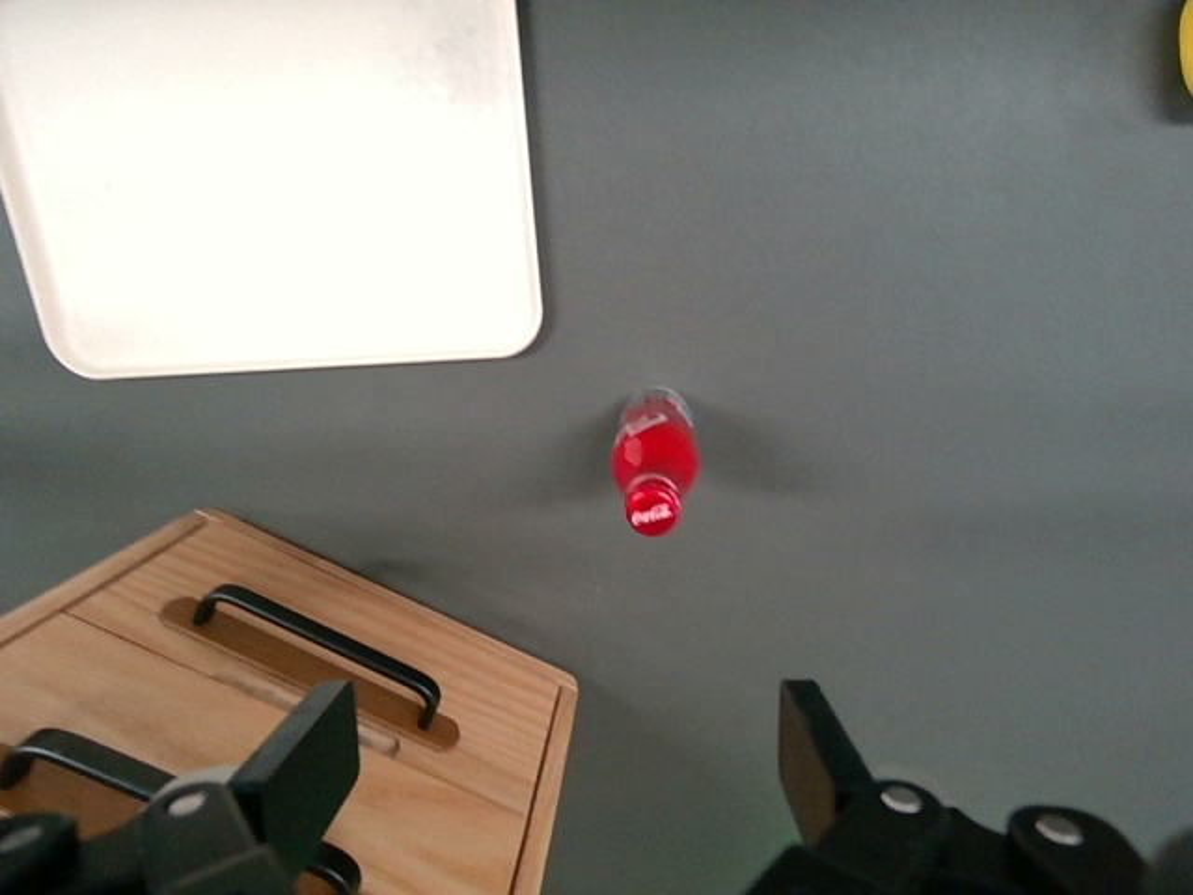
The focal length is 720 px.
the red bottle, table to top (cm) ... 18.3
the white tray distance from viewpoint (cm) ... 50.1
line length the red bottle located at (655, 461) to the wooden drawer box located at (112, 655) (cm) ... 32.3
